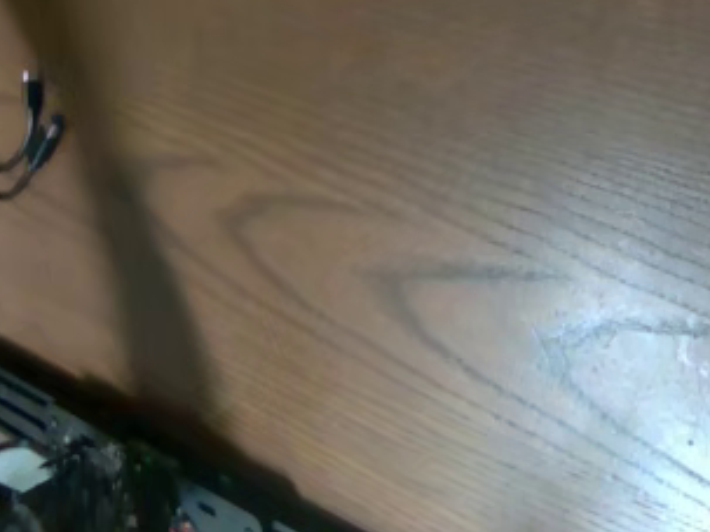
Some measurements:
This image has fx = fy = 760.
Question: Depth to the spot at (511, 90), please.
Answer: About 13.6 inches from the camera.

Question: The spot at (331, 29) closer than the spot at (26, 275)? Write 1 for yes and 0 for no.
Answer: 1

Question: Which is further off, the spot at (244, 343) or the spot at (437, 169)?
Answer: The farther one is the spot at (244, 343).

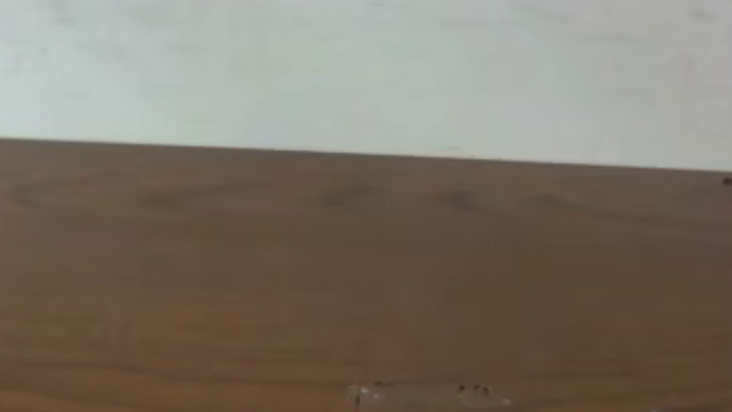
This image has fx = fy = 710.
Question: Depth to the spot at (31, 75), please.
Answer: About 22.9 inches from the camera.

Question: The spot at (565, 308) closer than the spot at (64, 188)? Write 1 for yes and 0 for no.
Answer: 1

Question: Which is further off, the spot at (186, 155) or the spot at (7, 312)?
Answer: The farther one is the spot at (186, 155).

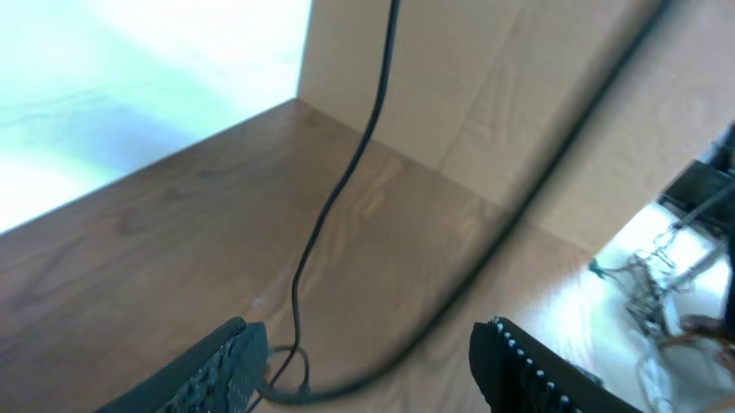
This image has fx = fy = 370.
Question: Depth to the spot at (645, 88), please.
Answer: About 25.6 inches from the camera.

Question: The spot at (157, 102) closer than the spot at (339, 109)? Write 1 for yes and 0 for no.
Answer: 1

Question: Which is further off, the spot at (463, 380) or the spot at (712, 133)?
Answer: The farther one is the spot at (712, 133).

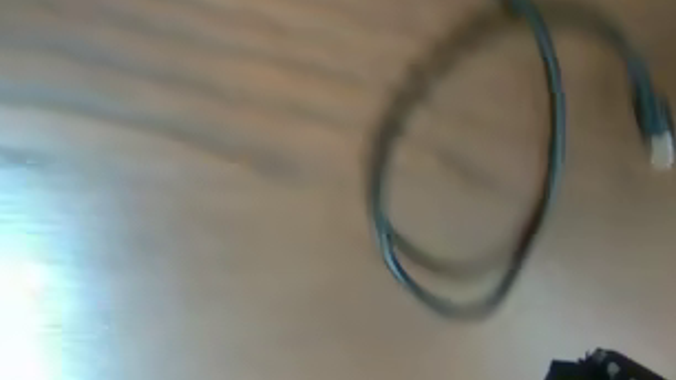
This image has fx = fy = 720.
Question: Depth to the spot at (27, 49), please.
Answer: About 7.1 inches from the camera.

Question: The spot at (420, 378) closer than the spot at (292, 345)? Write 1 for yes and 0 for no.
Answer: 0

Question: Which is further off, the spot at (520, 120) or the spot at (23, 49)?
Answer: The farther one is the spot at (520, 120).

